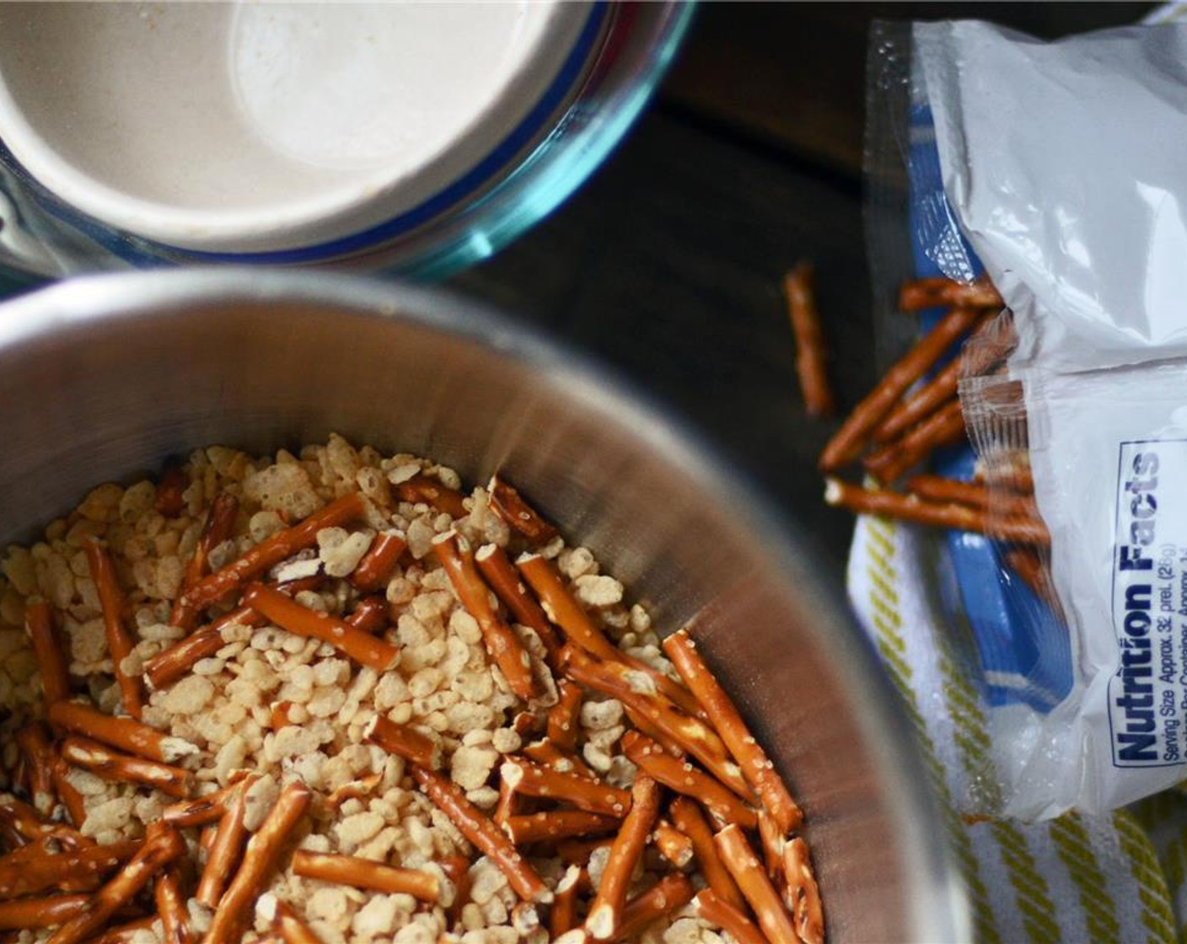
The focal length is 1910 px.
Question: Measure longest side of the pretzel stick at pixel (933, 512). In inches, please. A rough figure will do. Digits only.
Answer: 2

